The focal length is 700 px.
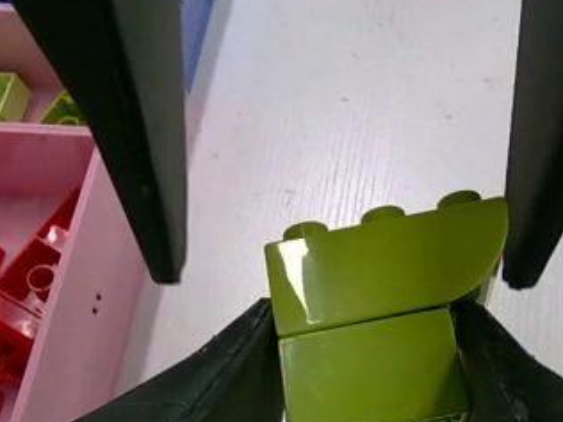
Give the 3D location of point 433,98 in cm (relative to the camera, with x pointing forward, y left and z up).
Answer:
(40.9, -9.1, 6.7)

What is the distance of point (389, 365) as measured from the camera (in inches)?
4.76

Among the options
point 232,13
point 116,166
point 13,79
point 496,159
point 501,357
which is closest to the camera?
point 501,357

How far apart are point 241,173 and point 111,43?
0.301m

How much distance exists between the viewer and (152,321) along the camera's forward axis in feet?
1.244

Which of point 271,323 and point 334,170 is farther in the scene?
point 334,170

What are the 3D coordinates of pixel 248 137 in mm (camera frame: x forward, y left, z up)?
(421, 18, 43)

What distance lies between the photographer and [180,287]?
385 mm

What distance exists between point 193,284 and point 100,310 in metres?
0.053

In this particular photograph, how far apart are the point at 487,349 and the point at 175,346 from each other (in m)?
0.280

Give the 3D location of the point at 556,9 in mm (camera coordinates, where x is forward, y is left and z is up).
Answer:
(122, -50, 37)

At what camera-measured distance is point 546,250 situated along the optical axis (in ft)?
0.439

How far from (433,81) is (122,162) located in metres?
0.321

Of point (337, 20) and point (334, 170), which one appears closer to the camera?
point (334, 170)

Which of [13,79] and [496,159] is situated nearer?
[496,159]

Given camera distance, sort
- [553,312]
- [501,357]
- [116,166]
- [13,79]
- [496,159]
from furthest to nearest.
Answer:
[13,79], [496,159], [553,312], [116,166], [501,357]

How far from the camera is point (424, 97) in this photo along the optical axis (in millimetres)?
411

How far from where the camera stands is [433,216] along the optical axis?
13.2 centimetres

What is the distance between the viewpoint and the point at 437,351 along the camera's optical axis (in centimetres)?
12.1

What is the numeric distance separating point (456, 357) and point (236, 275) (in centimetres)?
26.7

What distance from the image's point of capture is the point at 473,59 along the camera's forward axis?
417 millimetres

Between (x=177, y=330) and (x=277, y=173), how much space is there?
0.103 m

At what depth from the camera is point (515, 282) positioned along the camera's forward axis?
0.140 meters
